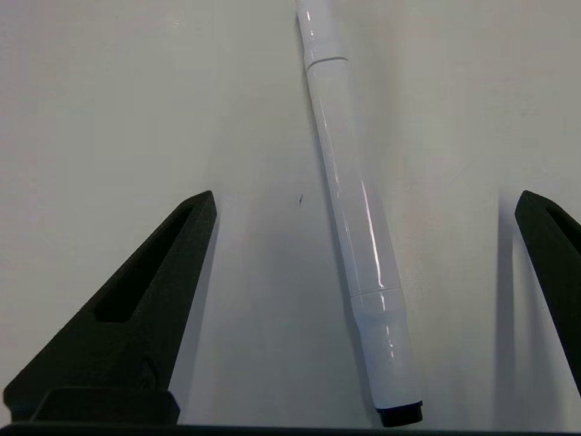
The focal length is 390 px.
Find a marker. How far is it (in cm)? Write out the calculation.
Location: (358, 211)
Edge pixels: (334, 216), (381, 206)
Span in the image = sqrt((381 - 334)^2 + (216 - 206)^2) = 48 px
Actual span: about 1.6 cm
Depth = focal length * actual span / span in the image = 390 * 1.6 / 48 = 13.0 cm
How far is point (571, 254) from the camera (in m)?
0.096
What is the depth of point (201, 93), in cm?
15.1
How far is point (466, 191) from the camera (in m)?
0.145
